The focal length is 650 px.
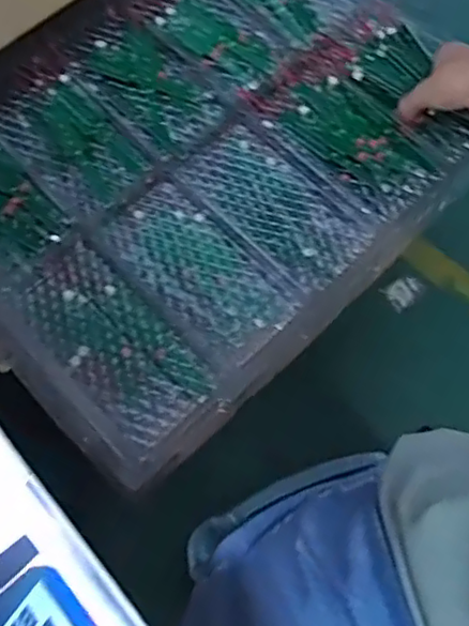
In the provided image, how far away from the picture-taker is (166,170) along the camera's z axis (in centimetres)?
64.5

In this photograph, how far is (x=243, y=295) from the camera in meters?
0.608

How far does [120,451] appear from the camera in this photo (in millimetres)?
542

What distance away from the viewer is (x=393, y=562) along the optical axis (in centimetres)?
41.6

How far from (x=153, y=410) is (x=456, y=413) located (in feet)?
2.575

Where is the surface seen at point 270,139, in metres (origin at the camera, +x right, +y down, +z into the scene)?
(0.036, -0.178, 0.665)

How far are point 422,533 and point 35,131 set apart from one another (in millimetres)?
494

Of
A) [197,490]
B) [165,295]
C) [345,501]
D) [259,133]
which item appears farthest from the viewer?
[197,490]

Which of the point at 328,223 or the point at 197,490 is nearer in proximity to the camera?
the point at 328,223

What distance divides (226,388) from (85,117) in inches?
12.26

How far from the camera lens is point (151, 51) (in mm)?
688

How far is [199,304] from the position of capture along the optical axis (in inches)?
23.72

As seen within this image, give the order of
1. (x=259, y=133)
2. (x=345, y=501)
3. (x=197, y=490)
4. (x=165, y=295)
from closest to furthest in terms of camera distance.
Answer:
(x=345, y=501), (x=165, y=295), (x=259, y=133), (x=197, y=490)

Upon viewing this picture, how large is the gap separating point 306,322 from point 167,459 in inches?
7.08

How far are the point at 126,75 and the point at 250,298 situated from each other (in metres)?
0.278

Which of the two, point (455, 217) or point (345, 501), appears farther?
point (455, 217)

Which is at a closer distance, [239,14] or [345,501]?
[345,501]

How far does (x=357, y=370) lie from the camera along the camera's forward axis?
1.224 m

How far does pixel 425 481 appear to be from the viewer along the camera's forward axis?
449 millimetres

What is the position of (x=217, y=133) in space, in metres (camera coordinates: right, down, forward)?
(-0.018, -0.187, 0.669)

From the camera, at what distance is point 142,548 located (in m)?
1.017

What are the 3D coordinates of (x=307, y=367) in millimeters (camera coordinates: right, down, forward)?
(131, 98, 1226)

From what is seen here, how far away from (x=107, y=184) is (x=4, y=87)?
0.155 meters
